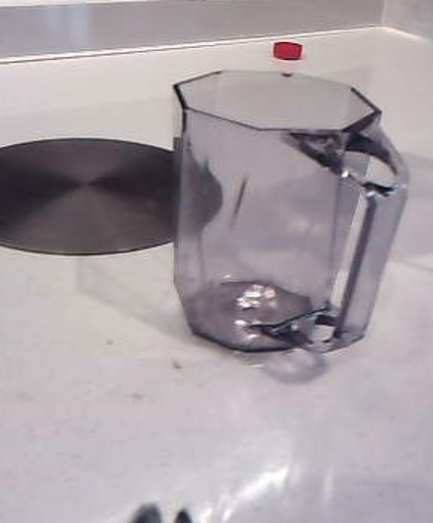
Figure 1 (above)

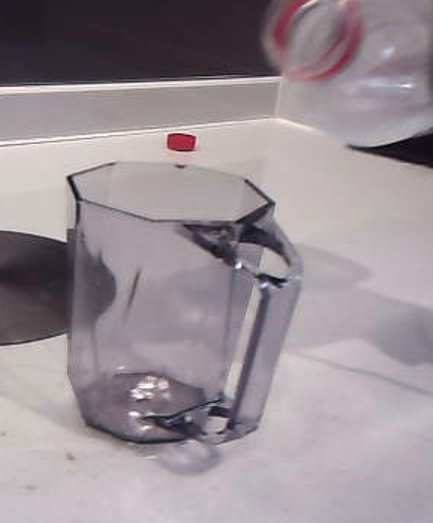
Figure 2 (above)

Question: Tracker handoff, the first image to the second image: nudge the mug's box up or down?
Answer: down

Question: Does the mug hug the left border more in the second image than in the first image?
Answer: yes

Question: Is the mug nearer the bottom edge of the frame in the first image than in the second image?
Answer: no

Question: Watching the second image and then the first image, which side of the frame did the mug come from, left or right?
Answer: left

